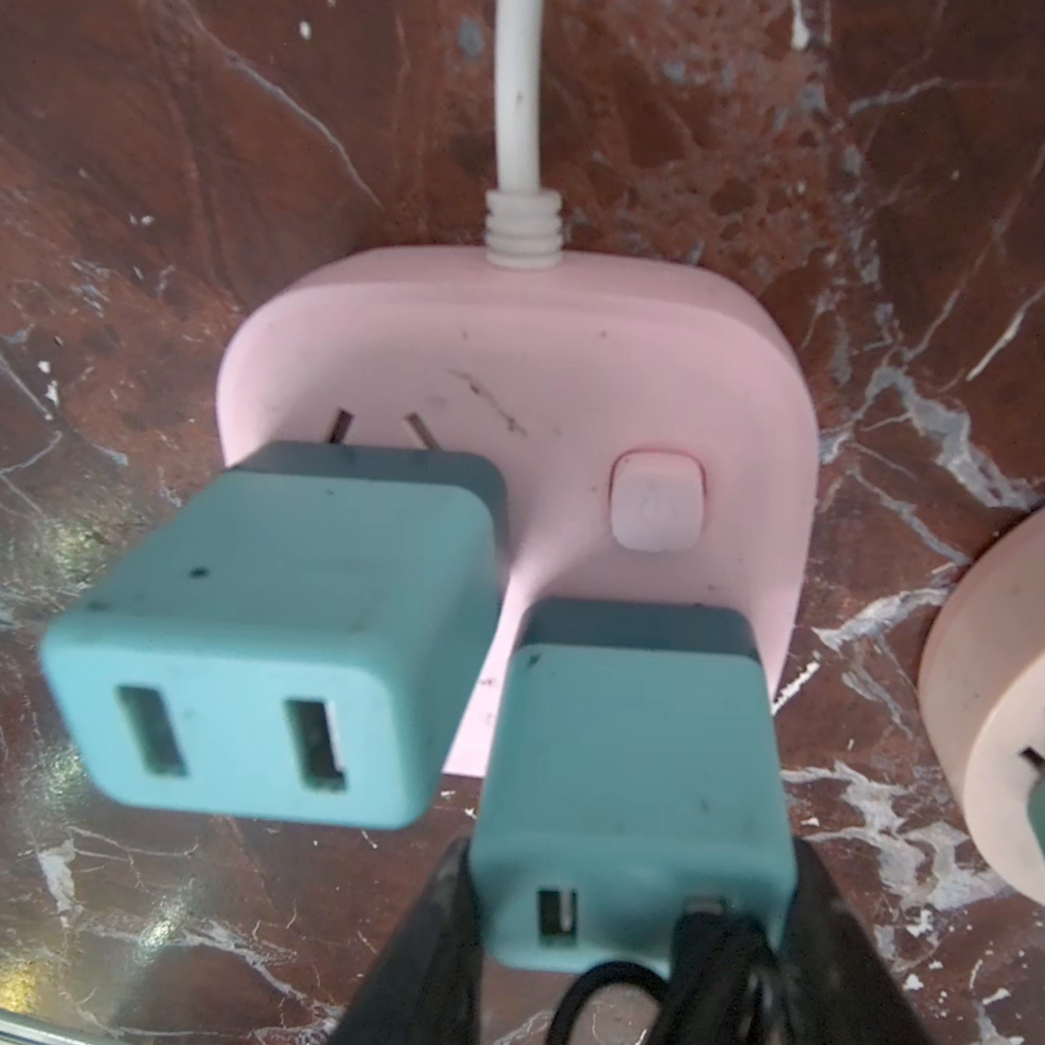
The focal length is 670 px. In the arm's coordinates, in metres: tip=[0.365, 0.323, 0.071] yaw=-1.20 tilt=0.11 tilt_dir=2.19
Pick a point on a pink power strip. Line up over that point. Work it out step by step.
Pink power strip: at (569, 354)
Going straight down, the gripper lands at: (612, 867)
Error right in the image ~ -0.010 m
Error up in the image ~ 0.059 m
Image right, in the arm's axes = (cos(yaw), sin(yaw)) = (cos(-1.20), sin(-1.20)) = (0.362, -0.932)
Image up, in the arm's axes = (-sin(yaw), cos(yaw)) = (0.932, 0.362)
Move = error right * image right + error up * image up = -0.010 * (0.362, -0.932) + 0.059 * (0.932, 0.362) = (0.051, 0.031) m
Target = tip + move = (0.365, 0.323) + (0.051, 0.031) = (0.416, 0.354) m
Distance to move = sqrt(0.051**2 + 0.031**2) = 0.060 m
Lined up before the move (within 0.02 m)? 0.060 >= 0.02, so no
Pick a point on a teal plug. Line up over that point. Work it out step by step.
Teal plug: at (626, 751)
Going straight down, the gripper lands at: (612, 867)
Error right in the image ~ 0.001 m
Error up in the image ~ 0.018 m
Image right, in the arm's axes = (cos(yaw), sin(yaw)) = (cos(-1.20), sin(-1.20)) = (0.362, -0.932)
Image up, in the arm's axes = (-sin(yaw), cos(yaw)) = (0.932, 0.362)
Move = error right * image right + error up * image up = 0.001 * (0.362, -0.932) + 0.018 * (0.932, 0.362) = (0.017, 0.006) m
Target = tip + move = (0.365, 0.323) + (0.017, 0.006) = (0.382, 0.329) m
Distance to move = sqrt(0.017**2 + 0.006**2) = 0.018 m
Lined up before the move (within 0.02 m)? 0.018 < 0.02, so yes
